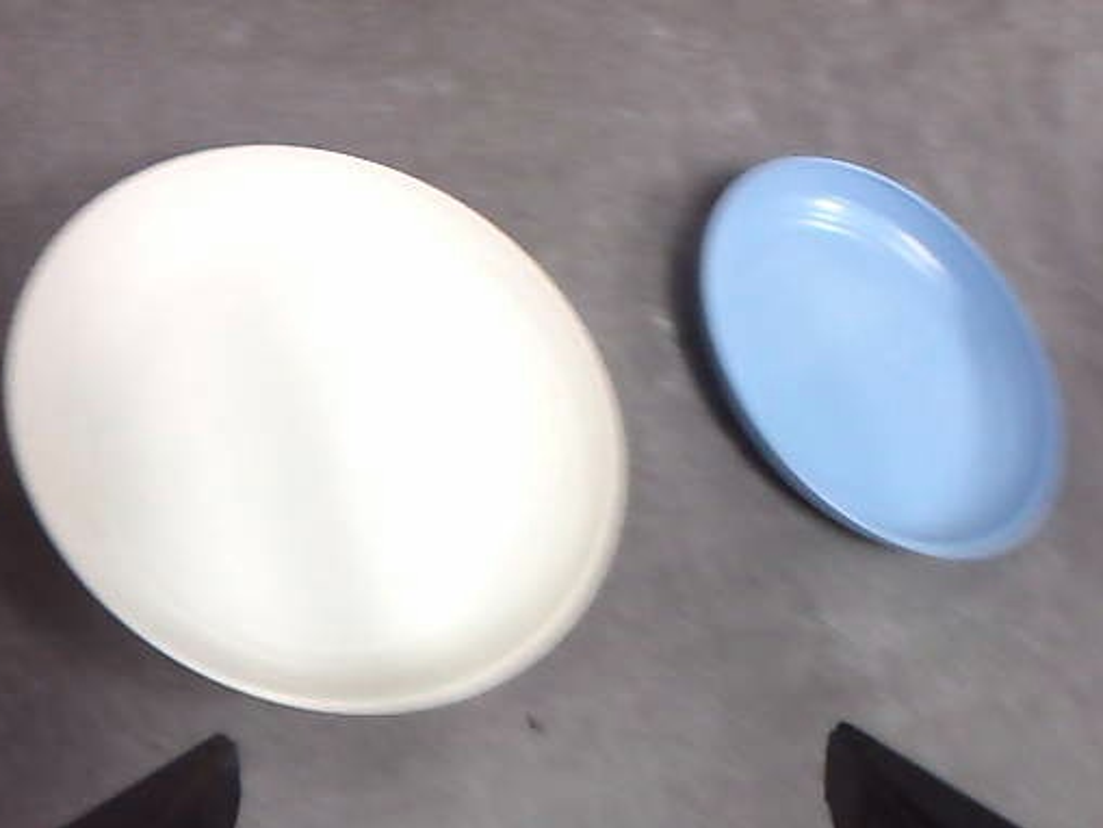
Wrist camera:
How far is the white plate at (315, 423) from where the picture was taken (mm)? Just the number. 344
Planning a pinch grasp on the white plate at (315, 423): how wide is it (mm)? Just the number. 205
